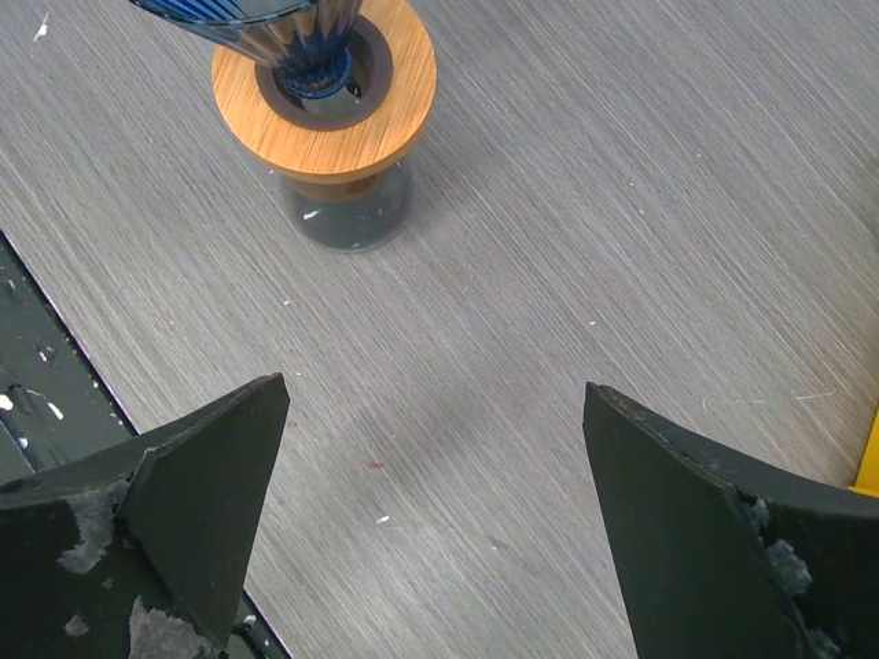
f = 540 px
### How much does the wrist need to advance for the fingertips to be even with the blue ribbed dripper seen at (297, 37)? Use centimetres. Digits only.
10.7

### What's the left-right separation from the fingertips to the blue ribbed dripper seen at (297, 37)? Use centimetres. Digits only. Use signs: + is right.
-4.6

